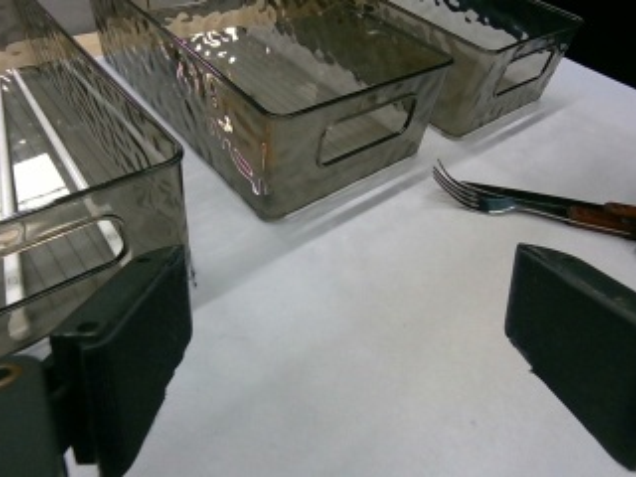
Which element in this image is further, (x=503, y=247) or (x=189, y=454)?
(x=503, y=247)

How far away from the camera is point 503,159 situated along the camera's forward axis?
353mm

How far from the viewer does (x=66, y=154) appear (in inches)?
11.07

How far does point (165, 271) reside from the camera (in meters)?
0.083

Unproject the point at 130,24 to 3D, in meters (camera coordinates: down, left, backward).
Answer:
(-0.152, 0.133, -0.303)

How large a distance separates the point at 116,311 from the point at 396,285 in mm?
198

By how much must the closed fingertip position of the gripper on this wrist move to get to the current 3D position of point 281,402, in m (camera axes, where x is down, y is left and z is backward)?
(0.066, 0.026, -0.080)

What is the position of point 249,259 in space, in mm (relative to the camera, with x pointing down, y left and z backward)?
(12, 39, -248)

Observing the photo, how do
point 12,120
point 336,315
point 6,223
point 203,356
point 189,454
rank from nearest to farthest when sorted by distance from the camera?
point 6,223, point 189,454, point 203,356, point 336,315, point 12,120

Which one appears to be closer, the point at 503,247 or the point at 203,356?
the point at 203,356

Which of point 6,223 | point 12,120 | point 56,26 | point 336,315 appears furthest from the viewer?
point 12,120

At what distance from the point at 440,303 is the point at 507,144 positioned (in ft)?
0.647

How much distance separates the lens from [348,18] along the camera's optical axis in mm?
345

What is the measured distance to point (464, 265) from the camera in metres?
0.267

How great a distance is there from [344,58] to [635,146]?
280 millimetres

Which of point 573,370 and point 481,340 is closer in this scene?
point 573,370

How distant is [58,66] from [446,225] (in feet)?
0.939

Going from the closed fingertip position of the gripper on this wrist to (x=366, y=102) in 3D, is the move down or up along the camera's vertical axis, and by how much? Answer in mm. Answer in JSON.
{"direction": "up", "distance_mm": 86}

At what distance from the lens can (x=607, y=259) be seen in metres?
0.287

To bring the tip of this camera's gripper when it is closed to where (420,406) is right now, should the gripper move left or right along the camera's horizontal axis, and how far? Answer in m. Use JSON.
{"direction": "right", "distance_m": 0.039}

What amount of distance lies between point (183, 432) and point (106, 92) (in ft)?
0.589

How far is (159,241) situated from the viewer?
208mm

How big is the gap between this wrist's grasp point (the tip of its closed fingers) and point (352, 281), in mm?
136

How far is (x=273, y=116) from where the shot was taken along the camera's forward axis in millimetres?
216

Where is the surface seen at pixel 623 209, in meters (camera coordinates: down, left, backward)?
(-0.020, -0.217, -0.305)

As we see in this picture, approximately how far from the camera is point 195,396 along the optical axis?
191 millimetres

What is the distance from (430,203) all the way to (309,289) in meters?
0.118
